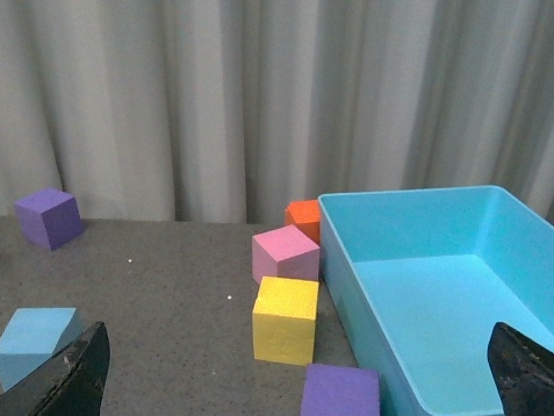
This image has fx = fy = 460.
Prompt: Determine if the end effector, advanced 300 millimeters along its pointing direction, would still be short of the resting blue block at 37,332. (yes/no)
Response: no

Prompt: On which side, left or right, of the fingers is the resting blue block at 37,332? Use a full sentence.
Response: Relative to my fingers, the resting blue block at 37,332 is on my left.

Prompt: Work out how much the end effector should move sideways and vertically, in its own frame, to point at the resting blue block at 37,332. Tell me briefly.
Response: It's 200 millimeters to the left and 215 millimeters down.

